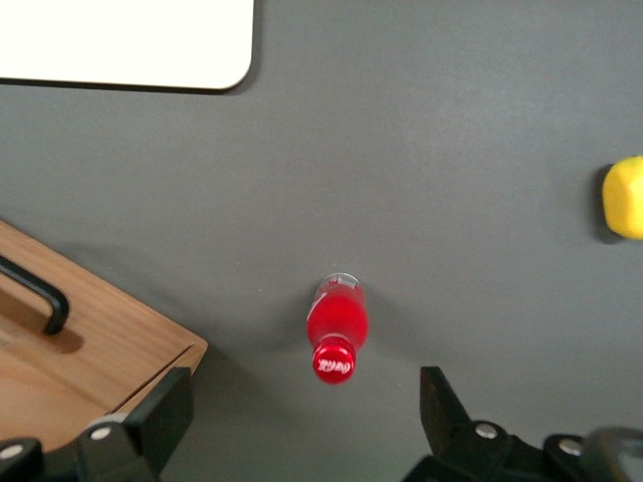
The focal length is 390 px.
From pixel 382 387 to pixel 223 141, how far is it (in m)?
0.325

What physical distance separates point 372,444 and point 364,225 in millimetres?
254

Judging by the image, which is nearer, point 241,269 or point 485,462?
point 485,462

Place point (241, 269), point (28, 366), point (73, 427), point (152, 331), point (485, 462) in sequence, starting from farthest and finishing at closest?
point (241, 269) > point (152, 331) > point (28, 366) > point (73, 427) > point (485, 462)

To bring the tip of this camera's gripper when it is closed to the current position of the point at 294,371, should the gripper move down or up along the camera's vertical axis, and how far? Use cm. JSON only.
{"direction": "down", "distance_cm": 9.4}

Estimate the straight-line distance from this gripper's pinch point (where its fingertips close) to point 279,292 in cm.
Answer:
27.9

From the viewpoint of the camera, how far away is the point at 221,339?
43.8 centimetres

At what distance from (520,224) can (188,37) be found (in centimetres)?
40.4

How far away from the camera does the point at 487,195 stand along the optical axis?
0.412 m

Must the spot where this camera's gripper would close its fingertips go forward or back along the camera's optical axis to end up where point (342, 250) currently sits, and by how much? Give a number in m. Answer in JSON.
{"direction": "forward", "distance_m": 0.269}

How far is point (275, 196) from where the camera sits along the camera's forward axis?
42.0 centimetres

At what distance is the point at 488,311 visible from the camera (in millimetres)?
426

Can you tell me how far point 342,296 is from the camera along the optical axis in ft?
1.059

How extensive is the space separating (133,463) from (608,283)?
47.9 centimetres

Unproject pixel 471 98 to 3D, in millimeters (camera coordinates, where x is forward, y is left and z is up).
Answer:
(403, -152, 149)

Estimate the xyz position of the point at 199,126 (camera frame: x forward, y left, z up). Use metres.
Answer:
(0.414, 0.136, 0.124)

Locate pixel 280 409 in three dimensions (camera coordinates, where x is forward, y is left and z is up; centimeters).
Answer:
(44.5, 5.3, -19.4)

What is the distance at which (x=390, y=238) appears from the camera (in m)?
0.421

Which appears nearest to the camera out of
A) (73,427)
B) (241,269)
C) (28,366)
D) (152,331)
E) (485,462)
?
(485,462)

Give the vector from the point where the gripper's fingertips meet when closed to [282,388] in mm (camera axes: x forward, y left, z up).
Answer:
(287, 40, -115)

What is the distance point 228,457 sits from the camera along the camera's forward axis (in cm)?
45.2

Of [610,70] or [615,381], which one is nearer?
[610,70]

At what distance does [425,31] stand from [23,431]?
1.519 feet

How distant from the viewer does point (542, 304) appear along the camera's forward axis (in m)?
0.423

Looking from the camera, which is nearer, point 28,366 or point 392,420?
point 28,366

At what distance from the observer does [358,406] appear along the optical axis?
442 millimetres

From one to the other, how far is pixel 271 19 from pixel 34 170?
1.011ft
